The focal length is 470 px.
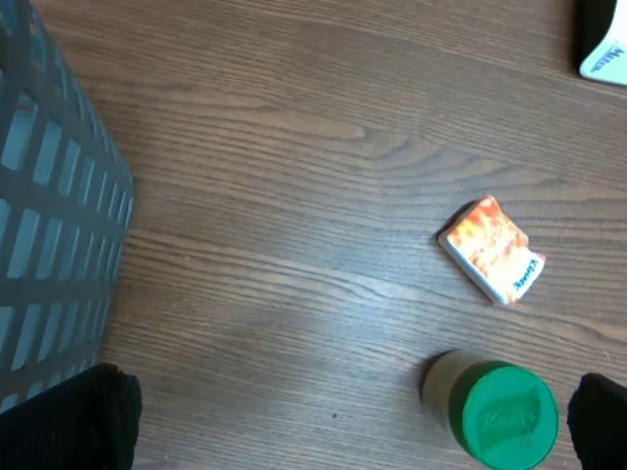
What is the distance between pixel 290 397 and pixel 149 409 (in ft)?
0.341

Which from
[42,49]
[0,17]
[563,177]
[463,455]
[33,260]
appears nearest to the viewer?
[0,17]

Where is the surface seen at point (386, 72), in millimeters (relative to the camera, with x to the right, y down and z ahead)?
(64, -142, 398)

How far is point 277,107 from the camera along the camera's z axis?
0.388 meters

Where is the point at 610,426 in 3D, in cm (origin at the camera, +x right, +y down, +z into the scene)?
(5.3, 3.4, 7.9)

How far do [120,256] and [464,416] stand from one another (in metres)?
0.266

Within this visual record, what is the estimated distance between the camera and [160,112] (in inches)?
15.01

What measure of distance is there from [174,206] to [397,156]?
0.609 ft

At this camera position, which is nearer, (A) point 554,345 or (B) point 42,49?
(B) point 42,49

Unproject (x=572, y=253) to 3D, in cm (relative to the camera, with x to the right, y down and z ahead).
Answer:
(22.6, 1.6, 38.8)

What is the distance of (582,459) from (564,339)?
0.334 metres

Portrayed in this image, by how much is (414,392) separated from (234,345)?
0.146m

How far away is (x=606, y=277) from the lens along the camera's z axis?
38.7 centimetres

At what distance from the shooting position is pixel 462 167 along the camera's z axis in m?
0.392

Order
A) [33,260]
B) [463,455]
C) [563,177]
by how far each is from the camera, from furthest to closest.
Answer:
[563,177], [463,455], [33,260]

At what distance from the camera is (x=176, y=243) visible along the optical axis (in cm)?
36.9

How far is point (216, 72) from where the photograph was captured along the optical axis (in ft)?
1.275

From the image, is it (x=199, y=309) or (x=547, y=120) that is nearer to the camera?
(x=199, y=309)

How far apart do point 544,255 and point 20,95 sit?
0.379 m

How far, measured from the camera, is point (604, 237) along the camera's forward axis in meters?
0.392

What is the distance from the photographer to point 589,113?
406 millimetres

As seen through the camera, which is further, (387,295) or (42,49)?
(387,295)

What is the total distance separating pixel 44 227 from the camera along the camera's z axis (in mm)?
194
